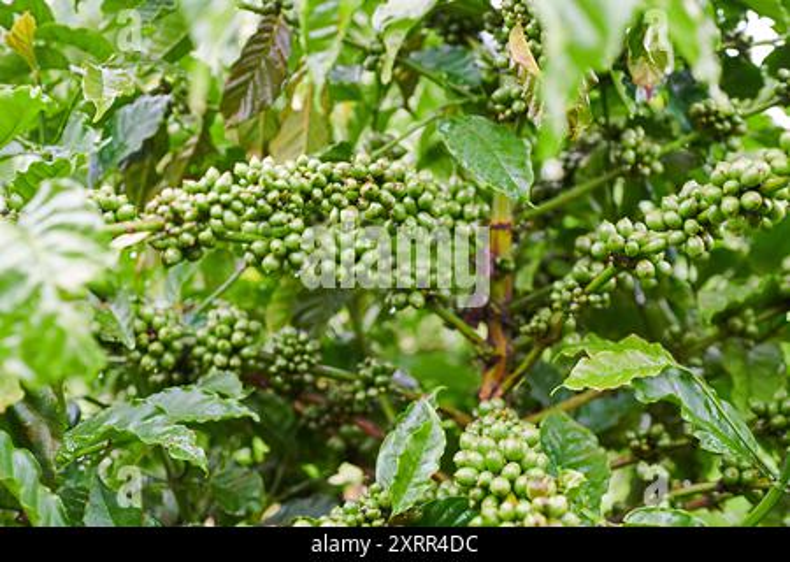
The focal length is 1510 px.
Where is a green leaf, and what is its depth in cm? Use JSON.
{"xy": [155, 424], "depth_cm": 79.1}
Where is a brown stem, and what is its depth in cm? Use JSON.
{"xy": [499, 299], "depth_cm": 97.3}
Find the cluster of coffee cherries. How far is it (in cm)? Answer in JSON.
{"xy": [299, 206], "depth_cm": 80.7}
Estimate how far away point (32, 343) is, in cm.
59.4
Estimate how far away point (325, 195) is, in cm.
81.9
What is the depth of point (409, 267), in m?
0.881
